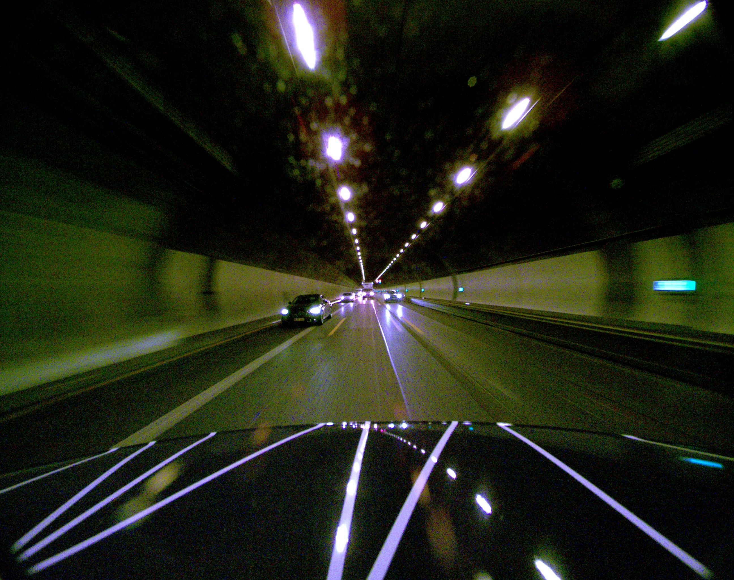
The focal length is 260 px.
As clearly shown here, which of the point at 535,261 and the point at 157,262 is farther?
the point at 535,261

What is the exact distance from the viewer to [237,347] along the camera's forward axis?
8406 mm

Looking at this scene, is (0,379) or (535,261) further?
(535,261)

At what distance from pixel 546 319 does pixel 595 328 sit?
2825mm

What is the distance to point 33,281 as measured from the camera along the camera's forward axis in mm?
4701

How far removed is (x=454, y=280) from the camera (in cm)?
3075

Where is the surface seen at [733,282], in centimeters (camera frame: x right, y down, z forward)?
(972, -27, 686)

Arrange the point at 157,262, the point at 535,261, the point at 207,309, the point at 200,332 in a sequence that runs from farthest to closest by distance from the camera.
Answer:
1. the point at 535,261
2. the point at 207,309
3. the point at 200,332
4. the point at 157,262

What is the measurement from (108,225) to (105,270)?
1.02m

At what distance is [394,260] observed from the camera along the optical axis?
5184 cm

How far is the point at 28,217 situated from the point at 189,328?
17.6 feet

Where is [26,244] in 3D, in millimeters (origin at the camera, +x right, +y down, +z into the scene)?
(-6024, -849, 4537)

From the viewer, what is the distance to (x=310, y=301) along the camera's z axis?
15.2 meters

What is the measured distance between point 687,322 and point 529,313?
242 inches

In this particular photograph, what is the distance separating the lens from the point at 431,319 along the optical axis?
46.0 feet

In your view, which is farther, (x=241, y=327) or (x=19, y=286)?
(x=241, y=327)

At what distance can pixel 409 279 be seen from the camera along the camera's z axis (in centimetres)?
6161

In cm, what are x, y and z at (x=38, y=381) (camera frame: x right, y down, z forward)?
(-576, 154, 450)

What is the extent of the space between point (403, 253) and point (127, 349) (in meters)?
35.8

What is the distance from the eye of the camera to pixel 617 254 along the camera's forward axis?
34.0ft

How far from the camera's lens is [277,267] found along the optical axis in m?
17.7

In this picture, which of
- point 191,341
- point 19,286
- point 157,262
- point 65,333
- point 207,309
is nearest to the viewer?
point 19,286

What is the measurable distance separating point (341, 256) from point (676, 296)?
3052 cm
